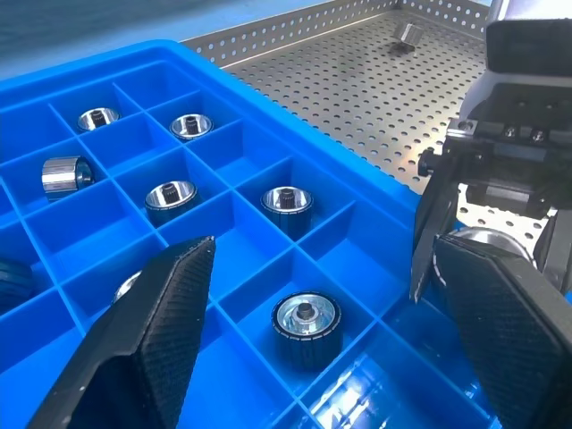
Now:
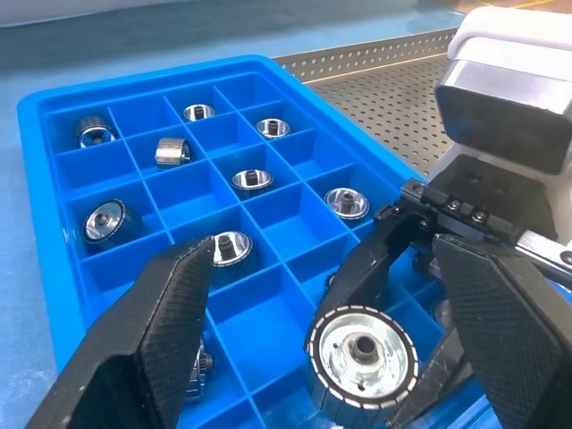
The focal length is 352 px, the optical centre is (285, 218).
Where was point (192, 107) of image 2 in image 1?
[88, 113]
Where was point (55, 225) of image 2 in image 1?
out of view
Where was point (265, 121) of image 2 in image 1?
[181, 119]
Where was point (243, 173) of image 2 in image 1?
[159, 189]
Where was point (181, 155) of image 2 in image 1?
[77, 178]
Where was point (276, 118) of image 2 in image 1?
[194, 113]
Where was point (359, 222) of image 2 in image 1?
[306, 226]
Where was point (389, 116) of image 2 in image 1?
[326, 92]
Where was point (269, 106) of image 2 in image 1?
[184, 100]
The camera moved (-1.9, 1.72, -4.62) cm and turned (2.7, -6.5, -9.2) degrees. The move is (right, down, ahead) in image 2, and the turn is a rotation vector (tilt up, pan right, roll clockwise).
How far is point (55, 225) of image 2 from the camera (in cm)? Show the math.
Same point in image 1: out of view, so can't triangulate
Depth ≈ 20.0 cm
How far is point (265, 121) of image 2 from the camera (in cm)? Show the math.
Same point in image 1: (181, 119)
Lens distortion: small
Corrected for the turn = (181, 119) rotated by (-2.7, 6.5, 9.2) degrees = (239, 127)
Disparity in x = 239 − 265 = -26 px
Pixels from centre = 239 − 285 = -46 px
Depth = (focal length × move right − pixels from centre × move ahead) ÷ disparity = (352 × (-1.9) − (-46) × (-4.62)) ÷ (-26) = (-668.8 − 212.52) ÷ (-26) = -881.32 ÷ (-26) = 33.9 cm
